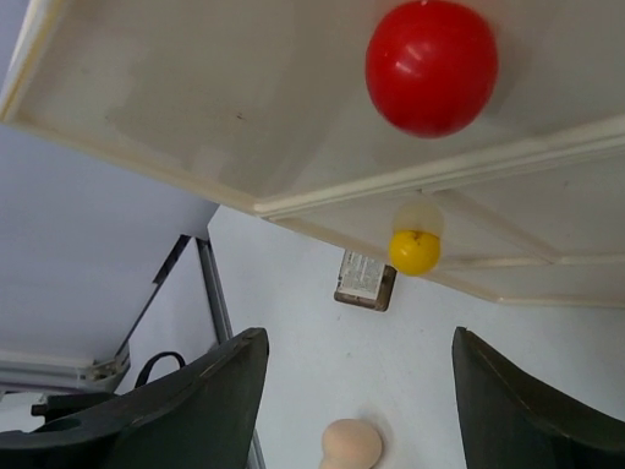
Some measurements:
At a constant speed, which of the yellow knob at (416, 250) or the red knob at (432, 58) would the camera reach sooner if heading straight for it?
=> the red knob
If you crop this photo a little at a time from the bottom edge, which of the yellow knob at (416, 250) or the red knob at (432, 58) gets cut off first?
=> the yellow knob
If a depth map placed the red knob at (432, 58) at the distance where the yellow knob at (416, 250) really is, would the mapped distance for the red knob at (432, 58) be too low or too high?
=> too high
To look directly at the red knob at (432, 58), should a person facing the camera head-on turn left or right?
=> left
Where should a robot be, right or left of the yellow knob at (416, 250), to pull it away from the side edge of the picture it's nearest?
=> left
